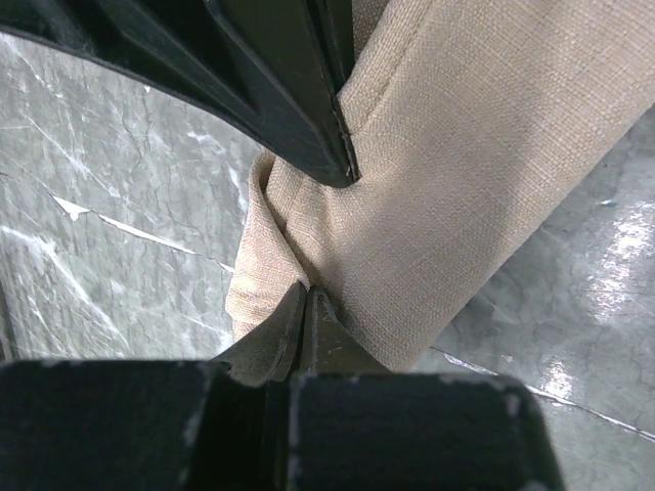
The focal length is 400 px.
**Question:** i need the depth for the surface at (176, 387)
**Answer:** 33mm

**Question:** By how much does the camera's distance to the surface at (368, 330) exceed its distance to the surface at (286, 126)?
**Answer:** 26mm

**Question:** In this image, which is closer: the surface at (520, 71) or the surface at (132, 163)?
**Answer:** the surface at (520, 71)

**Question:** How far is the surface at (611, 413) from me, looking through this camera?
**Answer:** 128mm

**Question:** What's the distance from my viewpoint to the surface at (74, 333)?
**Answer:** 250mm

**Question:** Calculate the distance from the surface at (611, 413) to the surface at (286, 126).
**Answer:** 136mm

